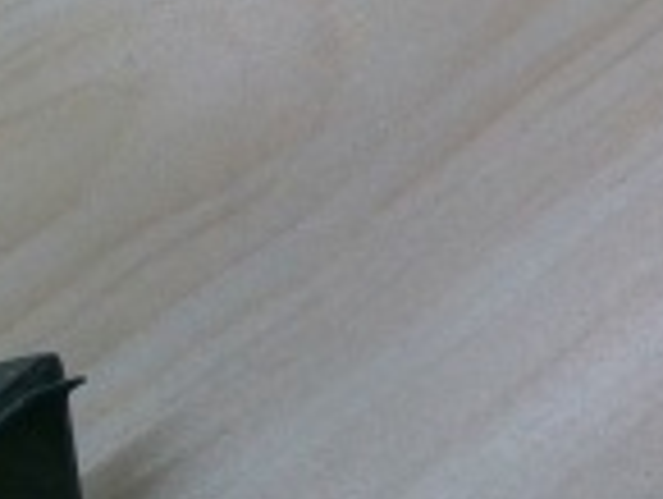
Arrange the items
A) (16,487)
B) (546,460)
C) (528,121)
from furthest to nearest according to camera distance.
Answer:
(528,121) → (546,460) → (16,487)

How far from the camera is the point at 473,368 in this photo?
0.108 meters

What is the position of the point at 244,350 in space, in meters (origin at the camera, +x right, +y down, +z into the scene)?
(-0.009, 0.011, 0.112)

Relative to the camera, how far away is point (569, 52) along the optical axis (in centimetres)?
12.8

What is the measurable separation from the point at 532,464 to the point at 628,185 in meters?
0.037

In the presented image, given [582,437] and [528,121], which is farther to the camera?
[528,121]

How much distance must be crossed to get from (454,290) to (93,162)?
0.048 meters

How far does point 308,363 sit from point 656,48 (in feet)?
0.201

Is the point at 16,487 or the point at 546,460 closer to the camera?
the point at 16,487

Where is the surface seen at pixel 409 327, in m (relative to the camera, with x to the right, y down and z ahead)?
(0.009, 0.009, 0.111)

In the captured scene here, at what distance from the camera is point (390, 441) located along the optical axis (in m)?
0.105

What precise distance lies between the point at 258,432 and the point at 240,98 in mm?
45

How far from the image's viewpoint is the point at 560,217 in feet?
0.381

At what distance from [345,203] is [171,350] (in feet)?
0.087

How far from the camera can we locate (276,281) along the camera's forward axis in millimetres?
116

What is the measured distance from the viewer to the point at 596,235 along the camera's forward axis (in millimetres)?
114

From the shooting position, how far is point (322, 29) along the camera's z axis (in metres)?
0.135

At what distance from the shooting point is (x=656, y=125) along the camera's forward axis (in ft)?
0.397

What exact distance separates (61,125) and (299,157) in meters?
0.031

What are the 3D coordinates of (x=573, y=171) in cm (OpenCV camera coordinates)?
(3.0, -0.9, 11.9)

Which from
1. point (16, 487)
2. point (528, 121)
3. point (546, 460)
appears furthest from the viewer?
point (528, 121)

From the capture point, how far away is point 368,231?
118 millimetres
